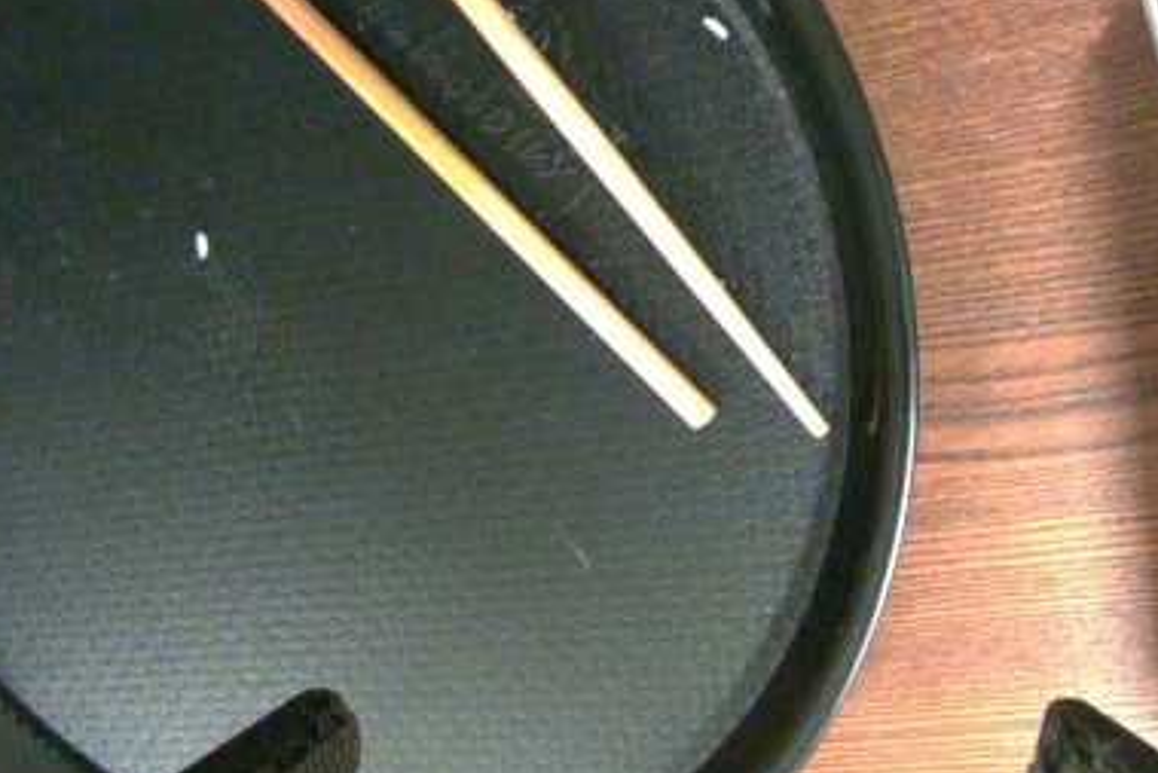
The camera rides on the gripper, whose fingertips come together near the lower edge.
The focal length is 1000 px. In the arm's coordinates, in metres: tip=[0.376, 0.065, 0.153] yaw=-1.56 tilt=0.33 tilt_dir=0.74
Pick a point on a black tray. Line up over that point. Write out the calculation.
Black tray: pixel (169, 487)
Going straight down, the gripper lands at: (832, 414)
Error right in the picture ~ -0.197 m
Error up in the picture ~ -0.034 m
Picture right, in the arm's axes = (cos(yaw), sin(yaw)) = (cos(-1.56), sin(-1.56)) = (0.011, -1.000)
Picture up, in the arm's axes = (-sin(yaw), cos(yaw)) = (1.000, 0.011)
Move = error right * picture right + error up * picture up = -0.197 * (0.011, -1.000) + (-0.034) * (1.000, 0.011) = (-0.036, 0.197) m
Goal = tip + move = (0.376, 0.065) + (-0.036, 0.197) = (0.340, 0.262) m
Length of the move = sqrt((-0.036)**2 + 0.197**2) = 0.200 m
Lined up already (within 0.02 m)? 0.200 >= 0.02, so no
